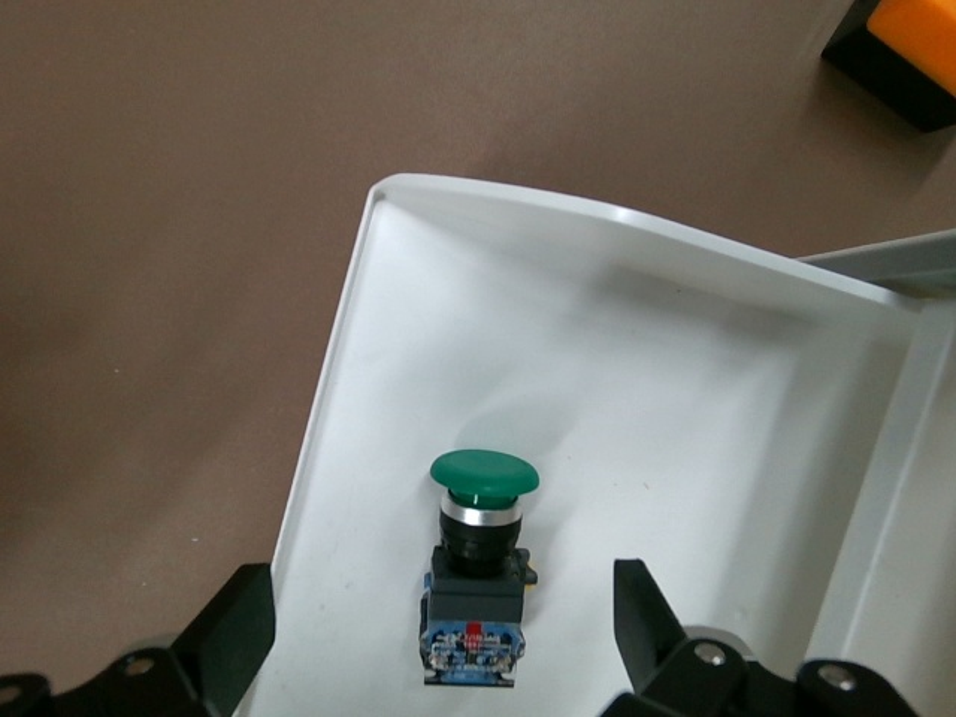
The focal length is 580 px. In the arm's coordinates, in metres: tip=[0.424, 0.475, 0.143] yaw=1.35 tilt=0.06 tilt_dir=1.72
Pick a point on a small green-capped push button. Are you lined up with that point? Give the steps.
Small green-capped push button: at (481, 560)
Going straight down, the gripper lands at: (443, 521)
Gap right in the picture ≈ 0.013 m
Gap up in the picture ≈ -0.014 m
Picture right, in the arm's axes = (cos(yaw), sin(yaw)) = (cos(1.35), sin(1.35)) = (0.219, 0.976)
Picture up, in the arm's axes = (-sin(yaw), cos(yaw)) = (-0.976, 0.219)
Move = gap right × picture right + gap up × picture up = 0.013 × (0.219, 0.976) + (-0.014) × (-0.976, 0.219) = (0.017, 0.010) m
Goal = tip + move = (0.424, 0.475) + (0.017, 0.010) = (0.441, 0.485) m
Length of the move = √(0.017² + 0.010²) = 0.01972 m
Lined up (within 0.02 m)? 0.01972 < 0.02, so yes
